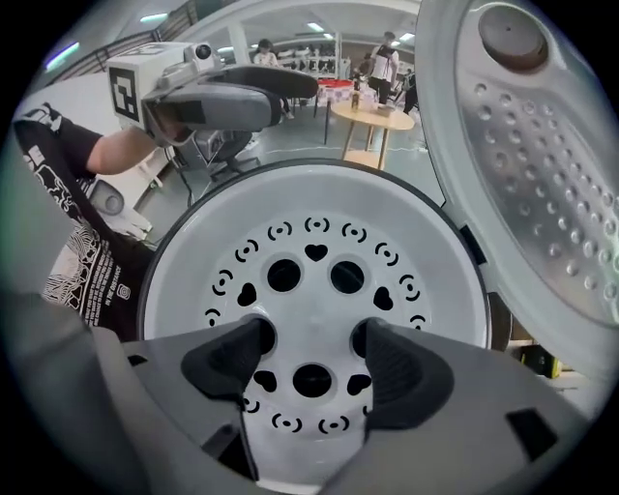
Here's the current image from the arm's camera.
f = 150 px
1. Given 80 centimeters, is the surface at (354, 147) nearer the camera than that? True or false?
False.
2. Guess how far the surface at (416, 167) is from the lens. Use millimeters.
I'd estimate 1638 millimeters.
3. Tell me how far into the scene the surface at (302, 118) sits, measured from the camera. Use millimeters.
It's 2418 millimeters away.
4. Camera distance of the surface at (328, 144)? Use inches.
Around 73.3 inches.
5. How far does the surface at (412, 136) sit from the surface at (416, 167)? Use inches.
Roughly 47.4 inches in a straight line.
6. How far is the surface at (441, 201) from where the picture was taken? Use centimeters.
137.4 centimeters or so.
